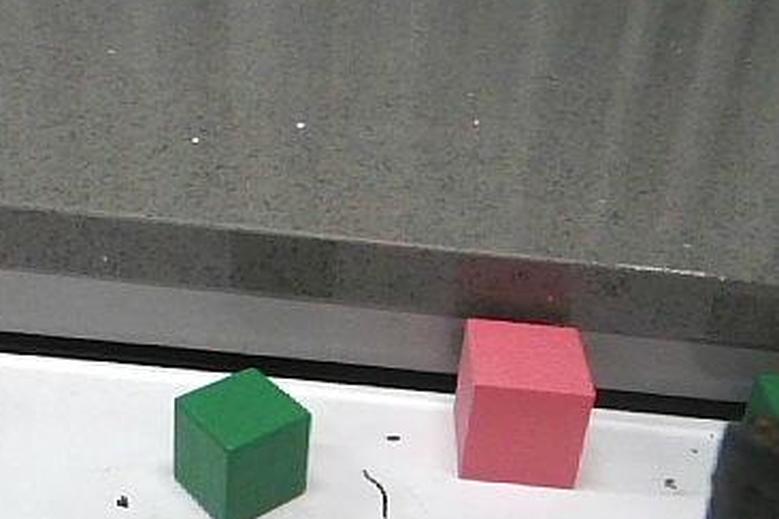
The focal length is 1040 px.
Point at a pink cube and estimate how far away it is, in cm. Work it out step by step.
Position in the image: (524, 383)
Edge pixels: (517, 481), (532, 324)
Apparent span = √((532 - 517)² + (481 - 324)²) = 158 px
Real span ≈ 8.1 cm
Distance from the camera = focal length × real span / apparent span = 1040 × 8.1 / 158 = 53.3 cm
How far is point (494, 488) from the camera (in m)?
0.531
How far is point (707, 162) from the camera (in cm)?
69.0
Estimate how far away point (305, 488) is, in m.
0.513
